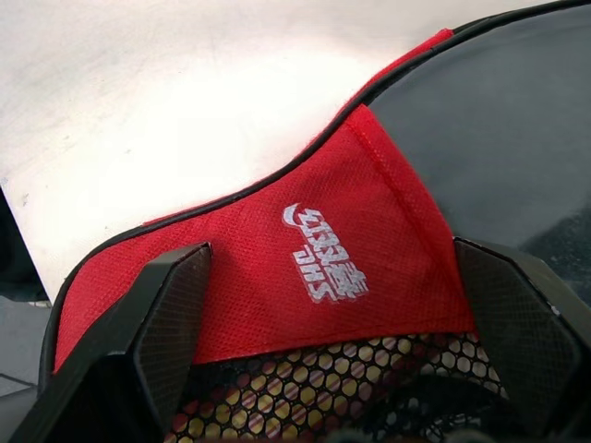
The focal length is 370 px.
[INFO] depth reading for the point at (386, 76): 13.1 centimetres
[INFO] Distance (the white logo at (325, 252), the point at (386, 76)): 7.2 centimetres
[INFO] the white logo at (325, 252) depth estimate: 10.2 centimetres
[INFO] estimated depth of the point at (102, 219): 13.5 centimetres
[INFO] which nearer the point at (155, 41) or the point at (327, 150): The point at (327, 150)
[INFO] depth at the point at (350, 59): 15.0 centimetres
